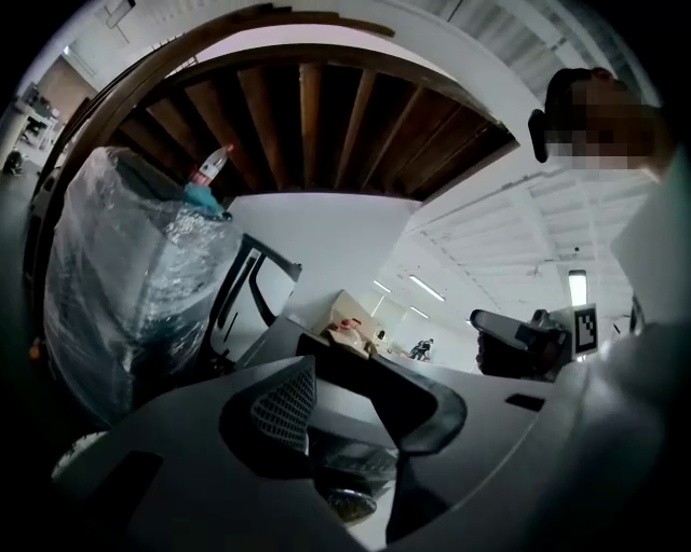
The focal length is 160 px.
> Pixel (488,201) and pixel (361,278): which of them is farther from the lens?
Pixel (361,278)
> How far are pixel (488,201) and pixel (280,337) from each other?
Approximately 1721 mm
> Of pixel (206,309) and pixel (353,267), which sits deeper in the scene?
Pixel (353,267)
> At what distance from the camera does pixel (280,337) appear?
Approximately 505 mm
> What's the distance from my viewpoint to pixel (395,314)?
Approximately 6634 mm
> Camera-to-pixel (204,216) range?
Approximately 342 mm
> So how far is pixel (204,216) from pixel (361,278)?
Approximately 1481 mm
